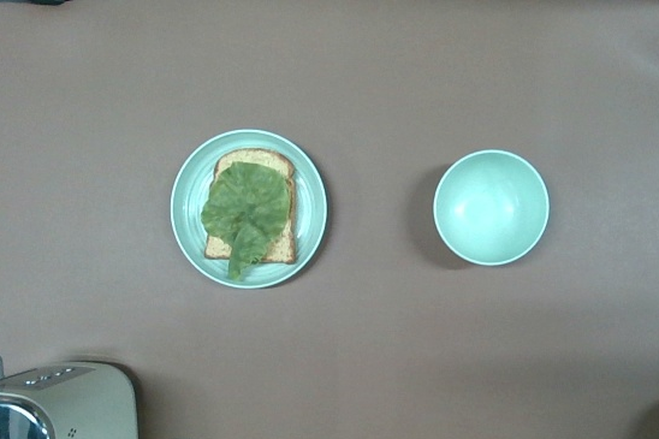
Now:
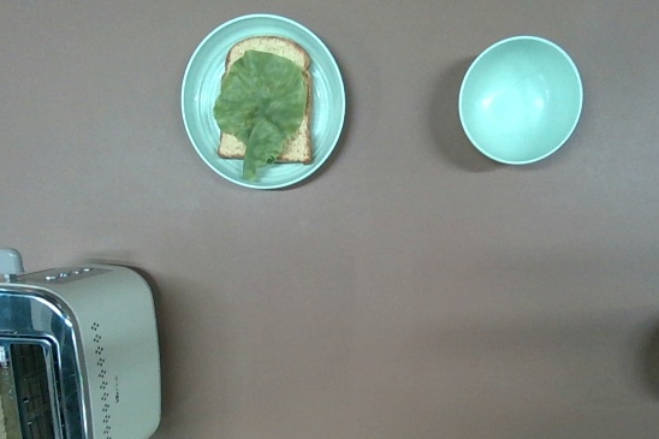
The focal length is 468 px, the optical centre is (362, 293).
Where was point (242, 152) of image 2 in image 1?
[227, 253]
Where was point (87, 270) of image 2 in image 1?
[69, 370]
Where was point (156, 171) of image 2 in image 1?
[144, 270]
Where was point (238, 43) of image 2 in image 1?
[226, 155]
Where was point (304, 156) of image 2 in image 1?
[288, 257]
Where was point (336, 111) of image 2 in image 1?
[318, 215]
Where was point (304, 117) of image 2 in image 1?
[288, 221]
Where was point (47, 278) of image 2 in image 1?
[27, 383]
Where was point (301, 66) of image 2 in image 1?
[285, 175]
